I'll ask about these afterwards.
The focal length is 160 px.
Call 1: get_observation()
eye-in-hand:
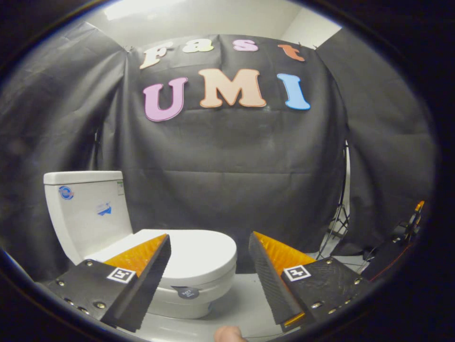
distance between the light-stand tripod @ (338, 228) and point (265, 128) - 1.092 meters
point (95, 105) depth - 0.607 meters
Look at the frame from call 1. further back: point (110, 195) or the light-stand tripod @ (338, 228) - The light-stand tripod @ (338, 228)
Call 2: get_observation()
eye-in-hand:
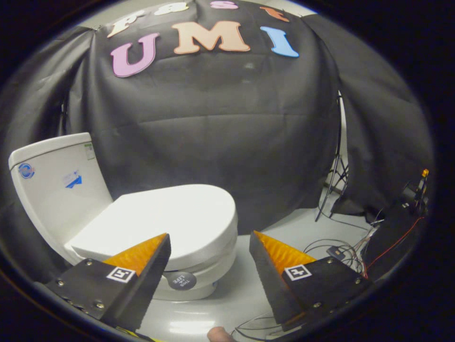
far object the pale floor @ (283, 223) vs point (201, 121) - The pale floor @ (283, 223)
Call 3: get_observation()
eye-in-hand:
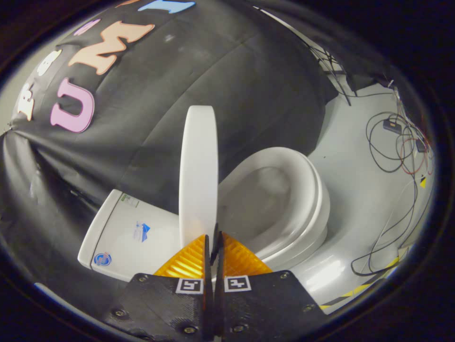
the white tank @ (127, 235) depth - 0.327 meters
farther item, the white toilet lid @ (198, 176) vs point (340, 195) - Point (340, 195)
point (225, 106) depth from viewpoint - 0.581 meters
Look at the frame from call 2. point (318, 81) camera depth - 0.600 meters
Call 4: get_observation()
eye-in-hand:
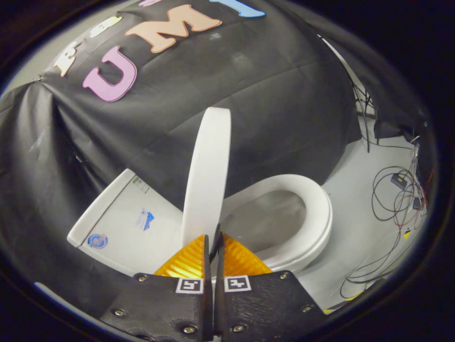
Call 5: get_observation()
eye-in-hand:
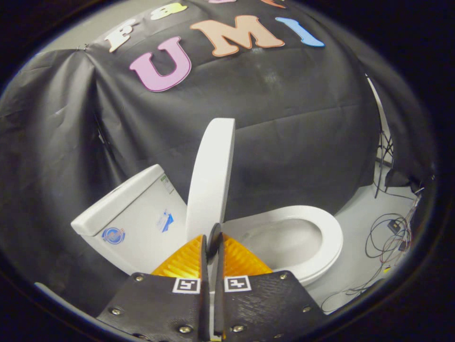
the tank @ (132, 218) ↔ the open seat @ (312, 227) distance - 0.464 meters
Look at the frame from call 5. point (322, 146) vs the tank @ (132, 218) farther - Point (322, 146)
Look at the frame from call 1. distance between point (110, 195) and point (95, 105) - 0.684 meters
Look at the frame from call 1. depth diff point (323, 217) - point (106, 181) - 0.340 meters
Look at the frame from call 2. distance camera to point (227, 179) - 0.720 meters
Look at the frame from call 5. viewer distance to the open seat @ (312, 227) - 0.365 meters
